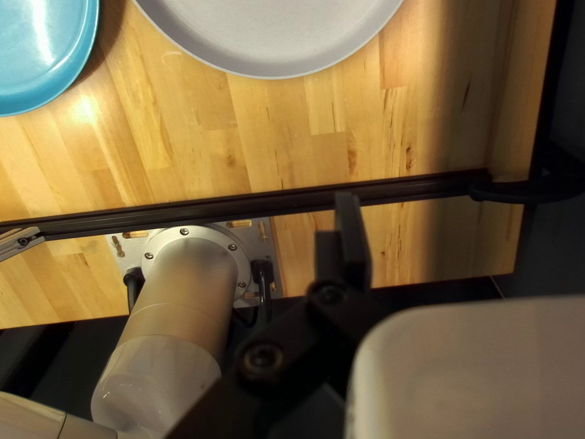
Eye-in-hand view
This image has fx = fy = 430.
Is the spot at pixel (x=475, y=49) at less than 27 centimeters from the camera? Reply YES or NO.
NO
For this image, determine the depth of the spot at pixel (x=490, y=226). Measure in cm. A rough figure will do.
49
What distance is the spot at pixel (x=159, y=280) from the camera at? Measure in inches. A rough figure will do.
17
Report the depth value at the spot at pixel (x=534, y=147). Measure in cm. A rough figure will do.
44
